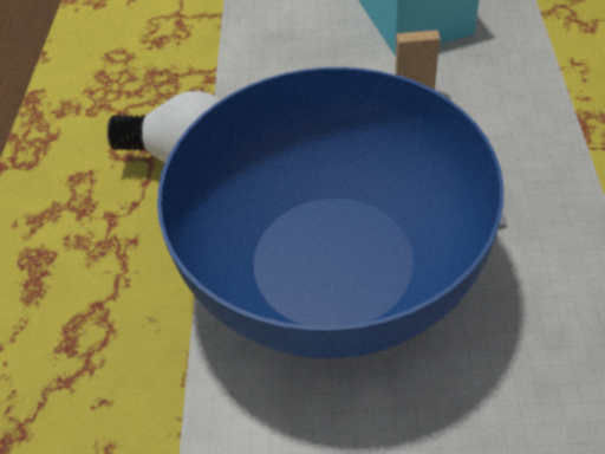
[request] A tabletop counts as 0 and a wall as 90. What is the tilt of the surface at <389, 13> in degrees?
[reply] 90 deg
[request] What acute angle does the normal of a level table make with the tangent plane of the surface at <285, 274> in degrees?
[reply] 90 deg
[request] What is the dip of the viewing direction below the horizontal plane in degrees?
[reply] 52 deg
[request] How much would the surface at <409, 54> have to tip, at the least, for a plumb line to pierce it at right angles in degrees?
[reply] 90 deg
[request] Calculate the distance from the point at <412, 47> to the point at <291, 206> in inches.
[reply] 5.7 in
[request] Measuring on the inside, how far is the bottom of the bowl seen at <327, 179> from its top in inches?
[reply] 3.0 in
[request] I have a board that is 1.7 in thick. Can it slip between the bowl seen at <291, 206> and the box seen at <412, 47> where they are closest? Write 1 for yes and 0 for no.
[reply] 1
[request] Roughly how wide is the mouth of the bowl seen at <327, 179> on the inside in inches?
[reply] 7.3 in
